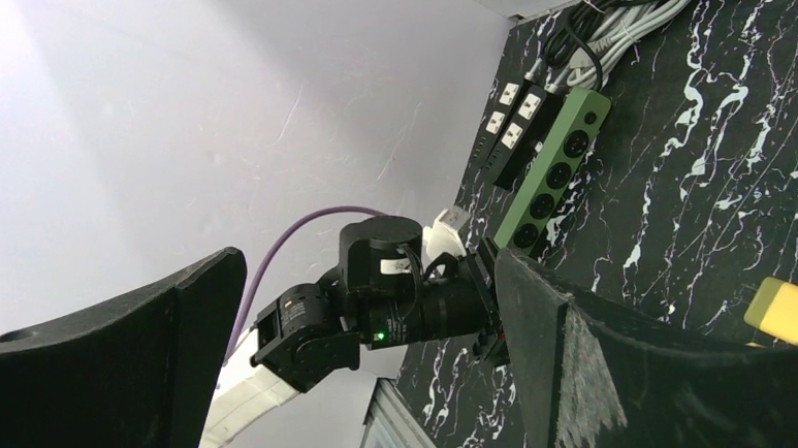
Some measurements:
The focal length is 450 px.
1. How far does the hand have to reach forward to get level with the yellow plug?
6.2 cm.
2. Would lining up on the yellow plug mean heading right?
Yep.
